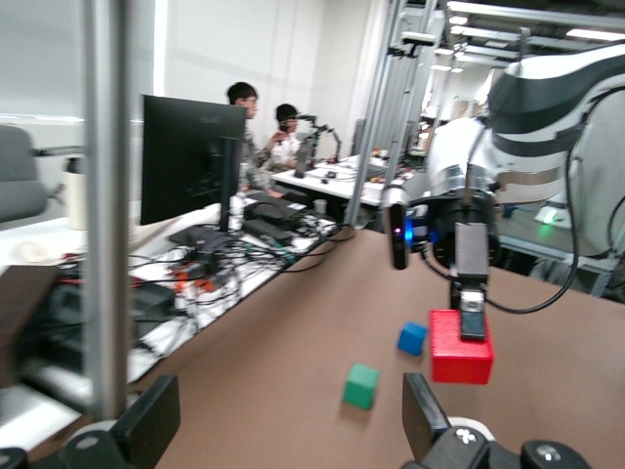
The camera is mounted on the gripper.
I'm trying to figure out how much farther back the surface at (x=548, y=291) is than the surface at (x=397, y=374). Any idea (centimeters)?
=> Roughly 58.6 centimeters farther from the camera.
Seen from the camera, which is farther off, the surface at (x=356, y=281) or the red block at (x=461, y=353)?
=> the surface at (x=356, y=281)
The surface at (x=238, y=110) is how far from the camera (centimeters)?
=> Somewhere near 125.4 centimeters.
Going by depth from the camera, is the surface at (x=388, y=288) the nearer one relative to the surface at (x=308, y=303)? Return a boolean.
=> False
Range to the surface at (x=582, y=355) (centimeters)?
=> Roughly 94.1 centimeters.
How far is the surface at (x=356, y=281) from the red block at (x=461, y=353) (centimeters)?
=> Straight line: 76.9 centimeters.
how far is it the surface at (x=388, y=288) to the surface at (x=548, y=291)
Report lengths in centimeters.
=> Around 64.7 centimeters.
